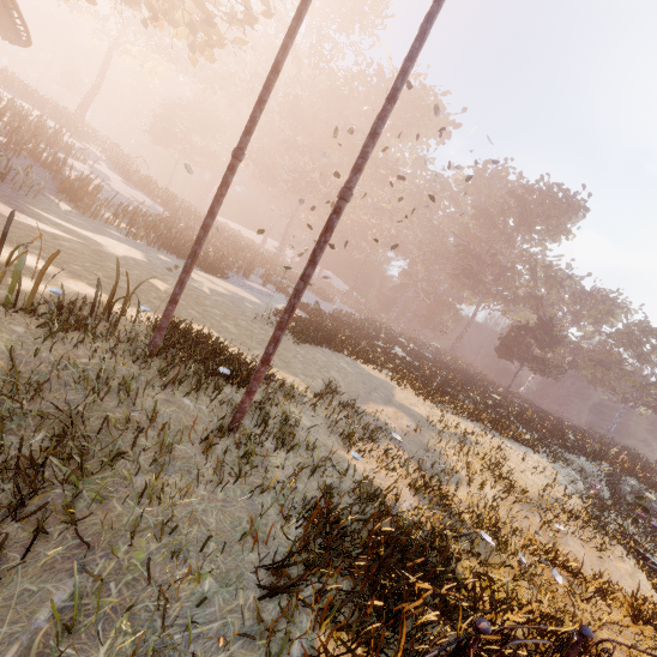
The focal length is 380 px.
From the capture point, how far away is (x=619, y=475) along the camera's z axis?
20.3m

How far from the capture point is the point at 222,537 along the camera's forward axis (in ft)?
12.8

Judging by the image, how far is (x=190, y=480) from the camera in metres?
4.45

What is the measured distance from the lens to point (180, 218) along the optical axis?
32.7m

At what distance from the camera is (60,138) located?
25.2 m

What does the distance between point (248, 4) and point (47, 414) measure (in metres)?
18.0

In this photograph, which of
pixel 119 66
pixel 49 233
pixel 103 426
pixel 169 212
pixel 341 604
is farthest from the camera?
pixel 119 66

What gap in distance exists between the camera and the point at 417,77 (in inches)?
2371

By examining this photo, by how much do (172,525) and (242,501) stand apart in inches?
34.5

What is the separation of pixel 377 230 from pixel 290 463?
2858 inches

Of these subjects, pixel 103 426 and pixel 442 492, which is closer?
pixel 103 426

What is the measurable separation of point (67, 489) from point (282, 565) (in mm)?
2308

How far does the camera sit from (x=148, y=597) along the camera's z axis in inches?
124

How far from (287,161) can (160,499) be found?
200 ft

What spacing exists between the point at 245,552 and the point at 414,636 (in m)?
1.94

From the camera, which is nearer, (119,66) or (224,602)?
(224,602)

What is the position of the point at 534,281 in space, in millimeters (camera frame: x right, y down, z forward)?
(25781, -5922, 48174)

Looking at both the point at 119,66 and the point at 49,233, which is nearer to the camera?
the point at 49,233

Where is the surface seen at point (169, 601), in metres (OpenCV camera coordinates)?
(-1.32, 2.26, 3.17)

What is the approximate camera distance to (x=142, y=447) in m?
4.58

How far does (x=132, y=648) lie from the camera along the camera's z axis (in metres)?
2.83

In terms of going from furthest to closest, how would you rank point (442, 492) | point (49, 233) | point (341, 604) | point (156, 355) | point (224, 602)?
1. point (49, 233)
2. point (442, 492)
3. point (156, 355)
4. point (341, 604)
5. point (224, 602)

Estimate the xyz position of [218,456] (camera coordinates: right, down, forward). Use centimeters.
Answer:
(-145, 169, 506)
